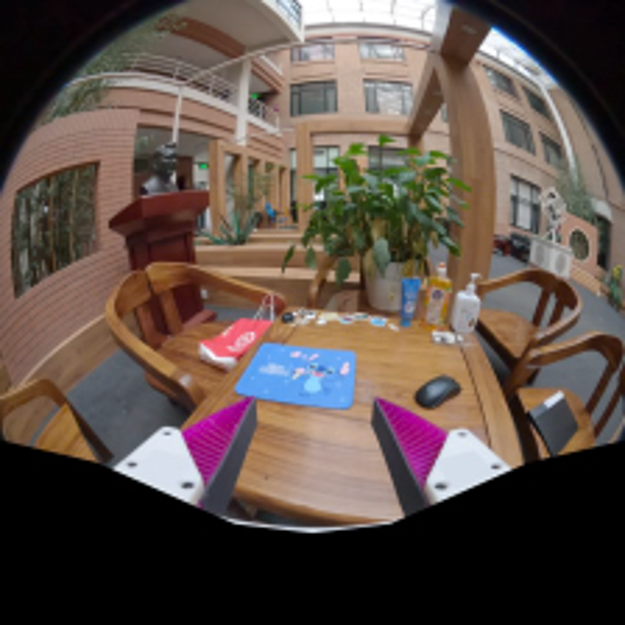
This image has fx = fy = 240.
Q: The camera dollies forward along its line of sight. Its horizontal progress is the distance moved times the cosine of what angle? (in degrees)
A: 26°
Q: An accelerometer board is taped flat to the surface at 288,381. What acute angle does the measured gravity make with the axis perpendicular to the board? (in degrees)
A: 1°
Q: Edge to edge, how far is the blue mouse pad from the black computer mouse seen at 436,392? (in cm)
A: 13.7 cm
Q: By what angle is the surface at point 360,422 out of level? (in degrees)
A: 0°
